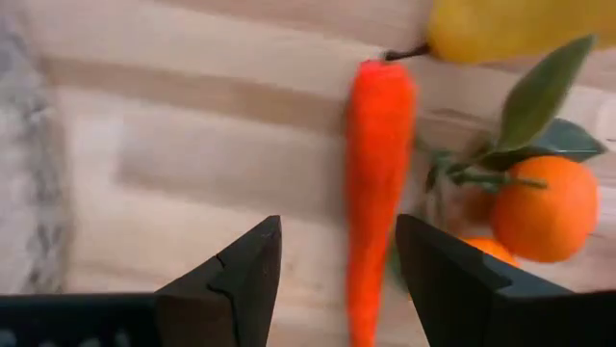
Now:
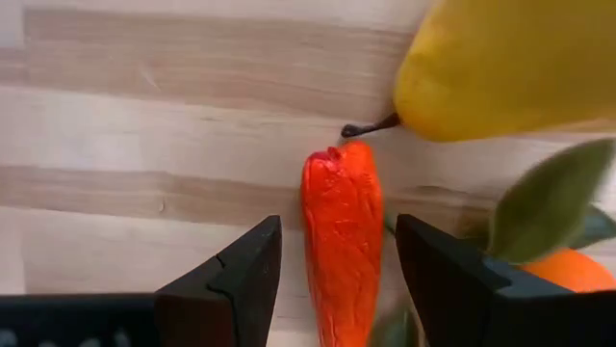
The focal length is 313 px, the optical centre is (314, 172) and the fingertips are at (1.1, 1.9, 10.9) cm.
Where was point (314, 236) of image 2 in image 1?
[357, 147]
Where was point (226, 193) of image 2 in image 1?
[288, 100]
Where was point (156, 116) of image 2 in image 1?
[236, 32]
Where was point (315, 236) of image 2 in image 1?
[357, 147]
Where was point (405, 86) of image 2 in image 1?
[438, 10]
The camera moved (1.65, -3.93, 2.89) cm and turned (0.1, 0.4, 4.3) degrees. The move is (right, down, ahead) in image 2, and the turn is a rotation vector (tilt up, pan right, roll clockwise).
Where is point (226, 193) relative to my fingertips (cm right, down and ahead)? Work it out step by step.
Match in image 1: (288, 100)
Lens distortion: small
With the camera's turn undone = (288, 100) rotated by (-0.1, -0.4, -4.3) degrees = (281, 103)
Disparity in y = 103 − 193 = -90 px
Pixels from centre = 103 − 172 = -69 px
Depth = (focal length × move down − pixels from centre × move ahead) / disparity = (313 × (-3.93) − (-69) × 2.89) / (-90) = (-1230.09 − (-199.41)) / (-90) = -1030.68 / (-90) = 11.5 cm
Right of the camera = (x − centre x) × depth / focal length = (226 − 314) × 11.5 / 313 = -3.2 cm
Down from the camera = (y − centre y) × depth / focal length = (193 − 172) × 11.5 / 313 = 0.8 cm
Offset = (right, down, depth) − fingertips = (-3.2, 0.8, 11.5) − (1.1, 1.9, 10.9) = (-4.3, -1.1, 0.6) cm
Between the fingers? maybe
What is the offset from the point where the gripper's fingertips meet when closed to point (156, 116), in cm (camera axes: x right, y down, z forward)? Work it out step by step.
Match in image 1: (236, 32)
Lens distortion: small
With the camera's turn undone = (236, 32) rotated by (-0.1, -0.4, -4.3) degrees = (223, 39)
Disparity in y = 39 − 116 = -77 px
Pixels from centre = 39 − 172 = -133 px
Depth = (focal length × move down − pixels from centre × move ahead) / disparity = (313 × (-3.93) − (-133) × 2.89) / (-77) = (-1230.09 − (-384.37)) / (-77) = -845.72 / (-77) = 11.0 cm
Right of the camera = (x − centre x) × depth / focal length = (156 − 314) × 11.0 / 313 = -5.6 cm
Down from the camera = (y − centre y) × depth / focal length = (116 − 172) × 11.0 / 313 = -2.0 cm
Offset = (right, down, depth) − fingertips = (-5.6, -2.0, 11.0) − (1.1, 1.9, 10.9) = (-6.7, -3.9, 0.1) cm
Between the fingers? no
